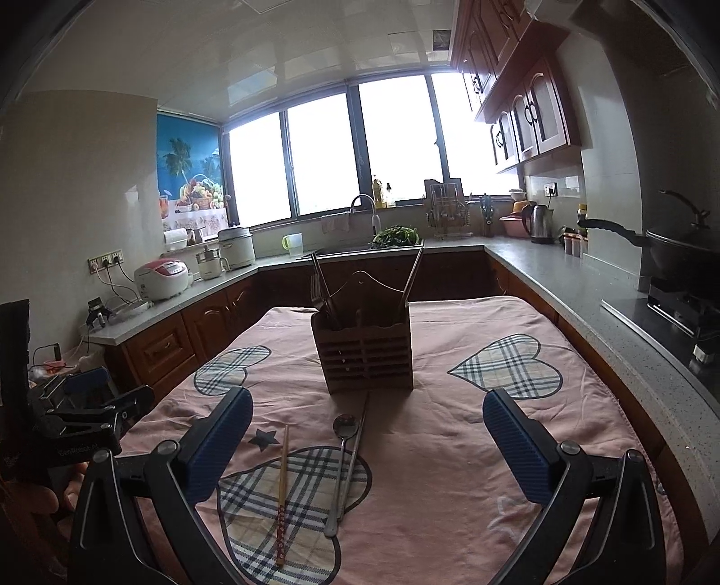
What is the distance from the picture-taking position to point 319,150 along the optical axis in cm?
214.1

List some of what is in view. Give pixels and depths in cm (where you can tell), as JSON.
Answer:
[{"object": "wok", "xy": [675, 252]}, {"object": "sink tap", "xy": [376, 222], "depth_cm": 192.3}, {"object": "grey counter", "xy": [563, 279], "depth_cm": 68.3}]

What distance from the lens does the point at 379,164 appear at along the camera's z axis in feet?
6.845

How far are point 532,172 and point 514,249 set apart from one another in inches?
40.23

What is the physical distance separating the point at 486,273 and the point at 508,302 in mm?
788

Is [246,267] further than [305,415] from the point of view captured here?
Yes

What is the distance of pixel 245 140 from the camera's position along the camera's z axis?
2196 millimetres

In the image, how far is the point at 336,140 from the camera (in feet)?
6.825

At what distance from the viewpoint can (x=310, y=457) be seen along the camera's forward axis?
1.037 ft

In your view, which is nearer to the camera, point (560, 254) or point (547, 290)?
point (547, 290)

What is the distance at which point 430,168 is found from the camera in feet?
6.581

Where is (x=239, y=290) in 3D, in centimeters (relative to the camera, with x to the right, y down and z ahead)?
(-78.0, -11.5, 158.0)

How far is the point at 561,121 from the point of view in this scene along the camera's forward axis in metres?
0.661

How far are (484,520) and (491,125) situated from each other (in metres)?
2.179

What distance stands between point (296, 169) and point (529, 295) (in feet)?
7.286

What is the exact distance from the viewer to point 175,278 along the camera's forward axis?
123.3 centimetres

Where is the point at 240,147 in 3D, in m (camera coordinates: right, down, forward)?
(-1.251, -1.611, 2.229)

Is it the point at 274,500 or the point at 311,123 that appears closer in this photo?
the point at 274,500
